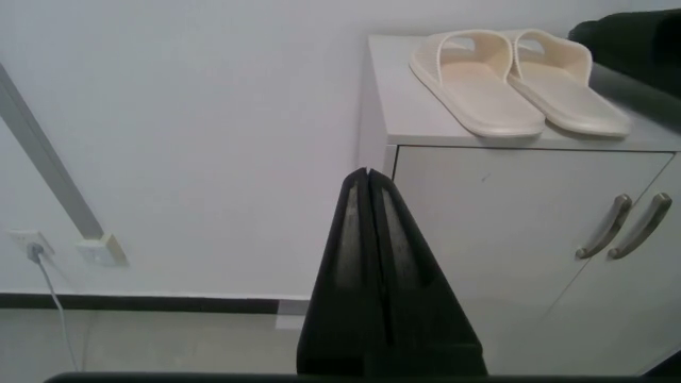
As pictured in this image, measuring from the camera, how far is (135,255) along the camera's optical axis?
27.10 inches

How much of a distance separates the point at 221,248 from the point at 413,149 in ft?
1.745

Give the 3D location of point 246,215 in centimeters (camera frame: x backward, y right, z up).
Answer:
(-61.9, -16.3, -3.2)

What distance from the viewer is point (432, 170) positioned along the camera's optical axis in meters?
0.256

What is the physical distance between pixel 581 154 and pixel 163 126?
1.668 feet

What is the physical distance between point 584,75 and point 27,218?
0.855 metres

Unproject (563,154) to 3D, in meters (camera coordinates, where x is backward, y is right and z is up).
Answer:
(-0.254, 0.170, 0.032)

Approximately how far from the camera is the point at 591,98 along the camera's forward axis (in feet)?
0.871

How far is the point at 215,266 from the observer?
0.712 m

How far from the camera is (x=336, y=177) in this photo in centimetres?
56.5

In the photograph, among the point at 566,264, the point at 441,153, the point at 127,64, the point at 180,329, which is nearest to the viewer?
the point at 441,153

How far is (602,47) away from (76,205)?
2.496ft

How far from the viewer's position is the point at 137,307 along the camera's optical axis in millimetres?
794

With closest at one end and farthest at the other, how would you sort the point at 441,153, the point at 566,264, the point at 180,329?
the point at 441,153 → the point at 566,264 → the point at 180,329

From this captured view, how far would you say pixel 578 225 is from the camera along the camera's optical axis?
1.001ft

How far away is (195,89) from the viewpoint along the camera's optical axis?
1.537ft

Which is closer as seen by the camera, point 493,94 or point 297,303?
point 493,94

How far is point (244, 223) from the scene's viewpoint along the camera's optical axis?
0.632 m

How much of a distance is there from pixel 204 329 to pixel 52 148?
0.480 meters

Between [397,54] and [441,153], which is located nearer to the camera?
[441,153]

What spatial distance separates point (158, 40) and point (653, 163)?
52.8 centimetres

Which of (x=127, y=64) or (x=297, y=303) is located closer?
(x=127, y=64)

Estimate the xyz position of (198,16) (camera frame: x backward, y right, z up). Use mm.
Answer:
(-411, -167, 219)
